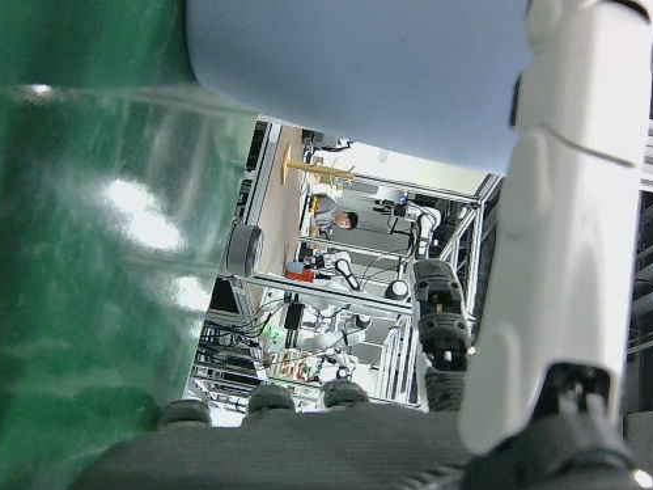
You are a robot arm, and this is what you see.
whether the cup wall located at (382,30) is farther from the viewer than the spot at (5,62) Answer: Yes
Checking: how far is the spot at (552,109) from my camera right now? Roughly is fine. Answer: Approx. 9 cm
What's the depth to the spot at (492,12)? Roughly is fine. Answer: Approx. 17 cm
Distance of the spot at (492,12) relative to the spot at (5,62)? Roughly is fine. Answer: Approx. 13 cm
